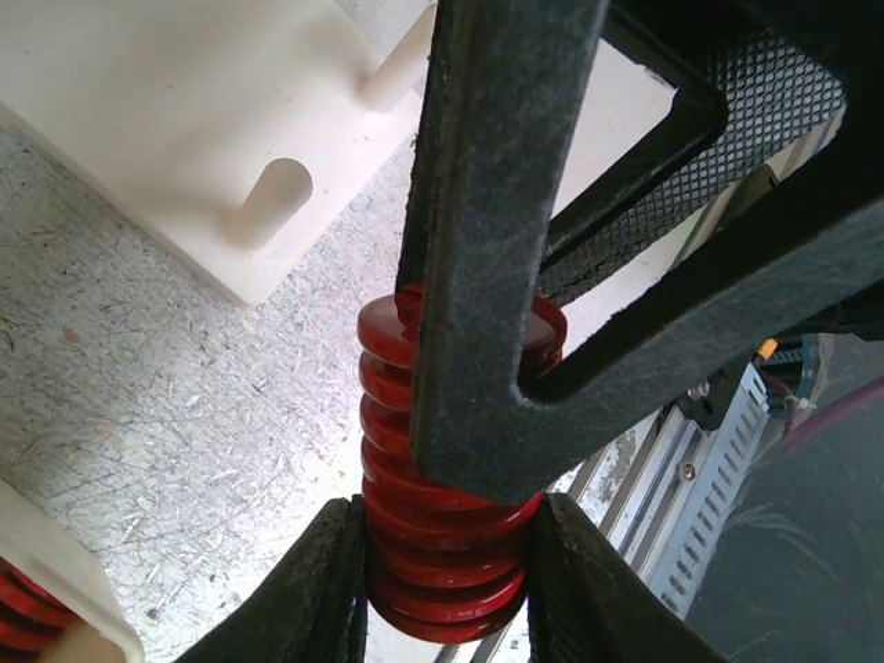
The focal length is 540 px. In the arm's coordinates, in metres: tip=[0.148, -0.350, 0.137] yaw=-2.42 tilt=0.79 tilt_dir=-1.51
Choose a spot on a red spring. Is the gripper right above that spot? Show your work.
Red spring: pixel (446, 553)
Where the gripper would land: (455, 527)
Error right in the picture ≈ -0.008 m
Error up in the picture ≈ -0.001 m
Picture right, in the arm's axes = (cos(yaw), sin(yaw)) = (cos(-2.42), sin(-2.42)) = (-0.751, -0.661)
Picture up, in the arm's axes = (-sin(yaw), cos(yaw)) = (0.661, -0.751)
Move = error right × picture right + error up × picture up = -0.008 × (-0.751, -0.661) + (-0.001) × (0.661, -0.751) = (0.005, 0.006) m
New position = tip + move = (0.148, -0.350) + (0.005, 0.006) = (0.153, -0.344) m
Distance to move = √(0.005² + 0.006²) = 0.008 m
Lined up (within 0.02 m)? 0.008 < 0.02, so yes
